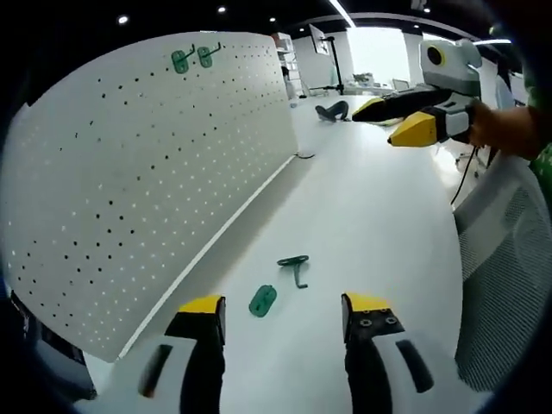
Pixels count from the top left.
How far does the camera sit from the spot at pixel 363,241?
about 10.1 inches
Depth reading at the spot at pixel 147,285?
about 8.3 inches
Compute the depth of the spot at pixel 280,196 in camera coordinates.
about 15.4 inches
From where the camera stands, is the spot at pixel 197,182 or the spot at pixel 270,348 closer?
the spot at pixel 270,348
